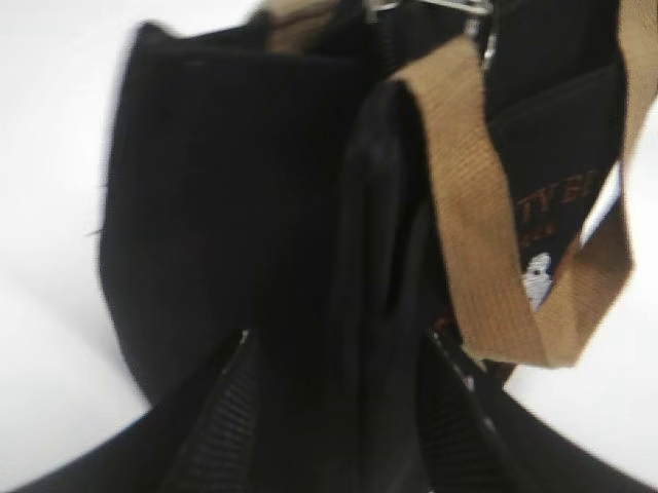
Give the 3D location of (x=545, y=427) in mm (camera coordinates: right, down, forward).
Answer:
(33, 30, 79)

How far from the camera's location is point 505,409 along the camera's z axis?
0.084 meters

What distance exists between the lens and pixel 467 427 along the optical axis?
8.4 centimetres

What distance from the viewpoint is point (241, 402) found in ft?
0.317

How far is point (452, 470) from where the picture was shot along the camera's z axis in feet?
0.299

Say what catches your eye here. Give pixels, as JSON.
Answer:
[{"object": "zipper", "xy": [468, 9]}]

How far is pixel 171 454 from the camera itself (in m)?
0.069

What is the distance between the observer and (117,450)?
0.228 feet

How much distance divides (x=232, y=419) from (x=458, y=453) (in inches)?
1.58

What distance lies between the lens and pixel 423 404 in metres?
0.111

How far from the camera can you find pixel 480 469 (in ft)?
0.251

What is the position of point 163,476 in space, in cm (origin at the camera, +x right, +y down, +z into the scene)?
(-2.1, 3.0, 6.3)
